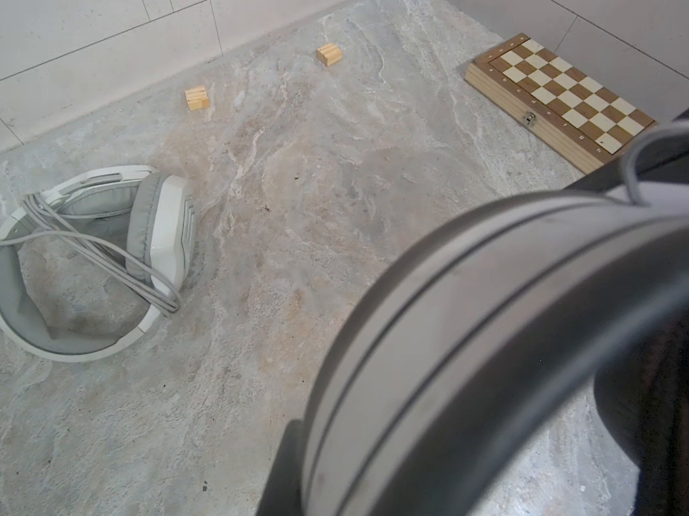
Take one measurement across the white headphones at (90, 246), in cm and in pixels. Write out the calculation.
Actual span: about 17.5 cm
Opposite edges: (90, 171), (90, 360)
Apparent span = 360 - 171 = 189 px
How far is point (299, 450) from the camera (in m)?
0.08
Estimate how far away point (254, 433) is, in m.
0.33
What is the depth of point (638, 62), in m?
0.54
